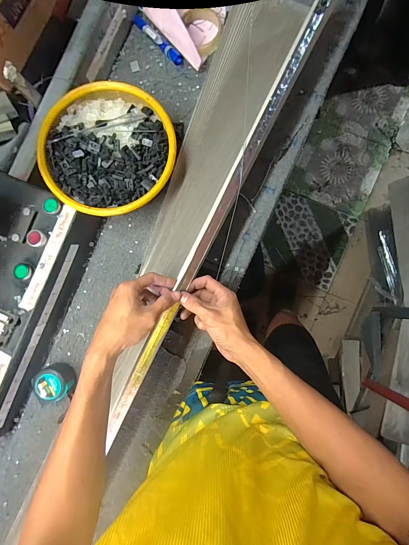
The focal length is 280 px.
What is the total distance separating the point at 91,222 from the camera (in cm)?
53.7

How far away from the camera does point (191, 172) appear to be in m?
0.528

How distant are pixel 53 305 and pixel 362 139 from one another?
1536mm

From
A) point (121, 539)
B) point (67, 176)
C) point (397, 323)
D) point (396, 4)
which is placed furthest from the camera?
point (396, 4)

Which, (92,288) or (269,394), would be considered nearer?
(269,394)

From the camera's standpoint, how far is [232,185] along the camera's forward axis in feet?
1.451

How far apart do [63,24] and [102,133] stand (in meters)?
0.262

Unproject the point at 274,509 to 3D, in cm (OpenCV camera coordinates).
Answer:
(6.7, 22.8, 27.0)

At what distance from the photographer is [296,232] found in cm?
142.0

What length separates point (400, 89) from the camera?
135.0 centimetres

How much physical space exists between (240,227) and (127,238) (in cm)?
22.4

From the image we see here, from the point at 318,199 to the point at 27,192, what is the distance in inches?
51.40

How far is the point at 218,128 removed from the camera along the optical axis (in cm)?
52.1

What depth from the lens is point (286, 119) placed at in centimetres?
52.9

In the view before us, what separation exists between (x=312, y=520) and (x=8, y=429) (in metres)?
0.552

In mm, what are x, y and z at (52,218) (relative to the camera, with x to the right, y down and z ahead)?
(-262, -94, 483)

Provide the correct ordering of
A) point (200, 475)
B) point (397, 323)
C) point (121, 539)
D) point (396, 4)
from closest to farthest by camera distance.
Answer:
point (121, 539)
point (200, 475)
point (397, 323)
point (396, 4)

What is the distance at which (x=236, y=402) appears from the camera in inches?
18.02

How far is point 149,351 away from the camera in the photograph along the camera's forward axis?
442 mm

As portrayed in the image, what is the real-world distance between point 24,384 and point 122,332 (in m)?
0.322

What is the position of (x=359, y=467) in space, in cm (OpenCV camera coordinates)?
(17.4, 21.9, 31.4)

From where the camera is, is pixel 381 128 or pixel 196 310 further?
pixel 381 128

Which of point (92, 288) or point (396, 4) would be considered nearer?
point (92, 288)
